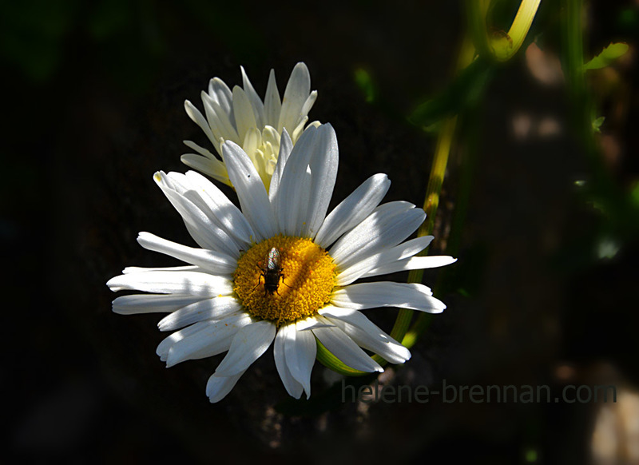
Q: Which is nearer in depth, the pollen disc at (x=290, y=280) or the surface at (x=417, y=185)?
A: the pollen disc at (x=290, y=280)
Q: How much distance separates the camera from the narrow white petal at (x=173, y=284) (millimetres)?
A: 189 millimetres
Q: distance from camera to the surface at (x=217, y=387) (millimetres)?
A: 183 millimetres
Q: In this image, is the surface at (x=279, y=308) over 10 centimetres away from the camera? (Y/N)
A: Y
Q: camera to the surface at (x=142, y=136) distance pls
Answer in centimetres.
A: 25.8 centimetres
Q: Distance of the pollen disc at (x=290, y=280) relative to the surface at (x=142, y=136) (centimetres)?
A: 8.8 centimetres
